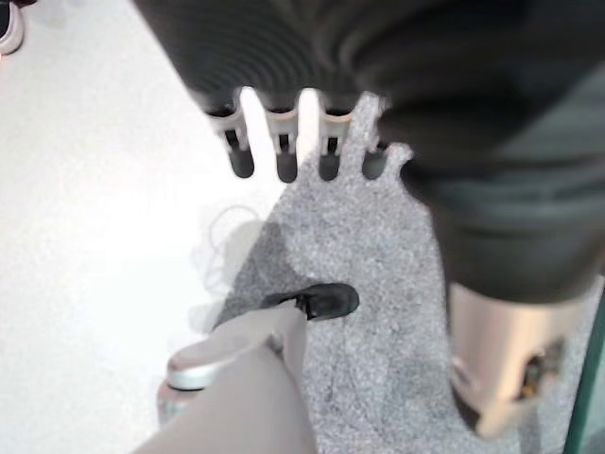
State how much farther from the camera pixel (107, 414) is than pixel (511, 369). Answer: 50.8 cm
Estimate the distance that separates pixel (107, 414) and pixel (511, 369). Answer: 73.4 cm
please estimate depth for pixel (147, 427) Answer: 57.5 cm
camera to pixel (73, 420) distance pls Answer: 57.3 cm
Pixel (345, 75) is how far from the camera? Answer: 6.3 cm
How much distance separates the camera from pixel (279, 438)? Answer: 17.6 cm
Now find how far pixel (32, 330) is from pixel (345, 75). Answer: 79.1 cm
